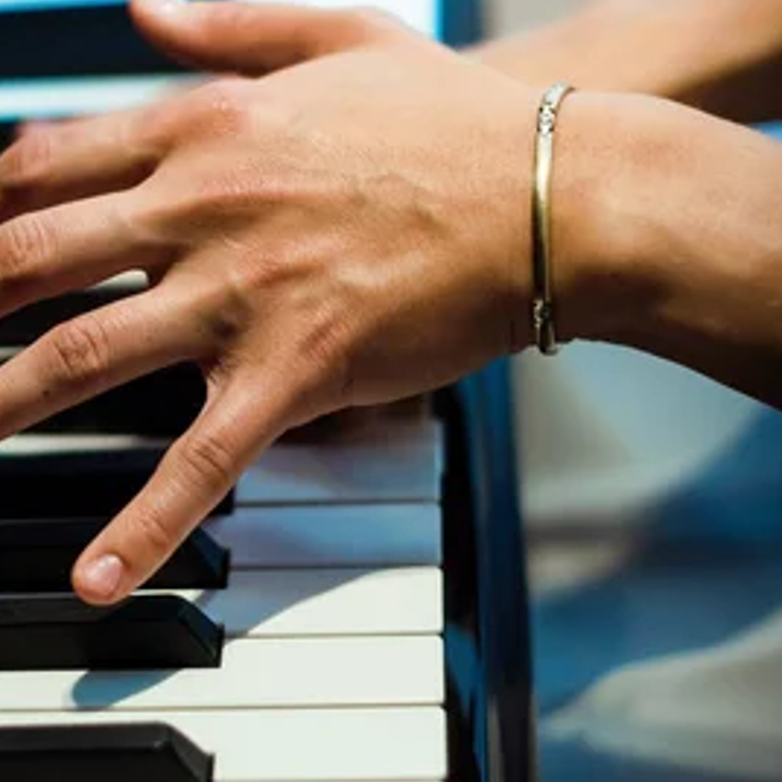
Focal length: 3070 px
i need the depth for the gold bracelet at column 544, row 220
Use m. 0.702
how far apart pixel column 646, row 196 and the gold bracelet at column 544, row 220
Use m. 0.026
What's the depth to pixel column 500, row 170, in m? 0.707
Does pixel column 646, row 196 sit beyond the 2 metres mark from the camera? nope
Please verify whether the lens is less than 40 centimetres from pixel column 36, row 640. nope
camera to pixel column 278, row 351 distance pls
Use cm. 68.7
